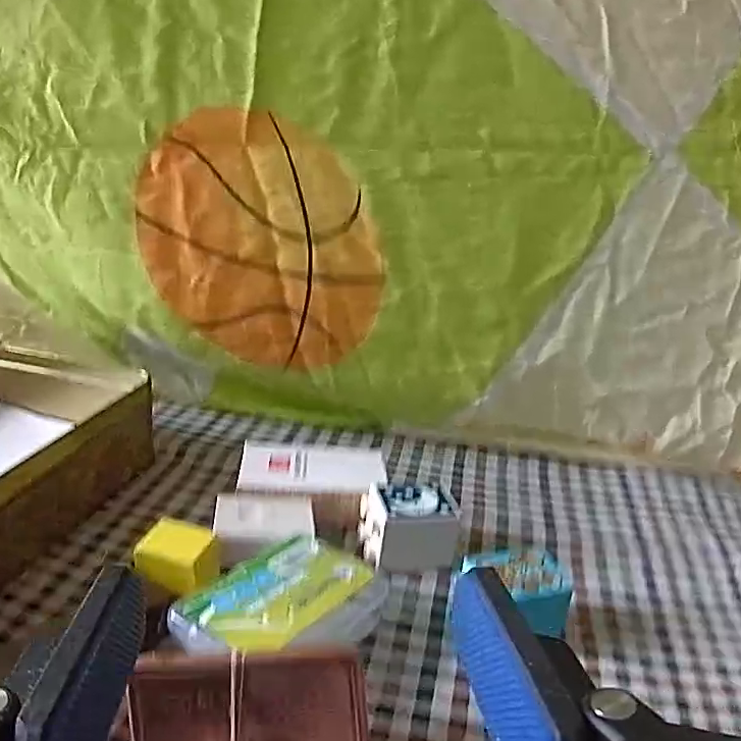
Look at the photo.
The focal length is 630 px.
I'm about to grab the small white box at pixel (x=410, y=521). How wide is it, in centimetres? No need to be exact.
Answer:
My estimate is 5 cm.
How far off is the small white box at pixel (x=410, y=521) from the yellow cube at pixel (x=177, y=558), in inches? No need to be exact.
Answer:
Roughly 4 in in a straight line.
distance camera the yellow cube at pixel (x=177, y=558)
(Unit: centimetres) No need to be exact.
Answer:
Somewhere near 24 cm.
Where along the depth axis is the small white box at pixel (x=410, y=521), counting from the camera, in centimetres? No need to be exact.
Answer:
Approximately 28 cm.
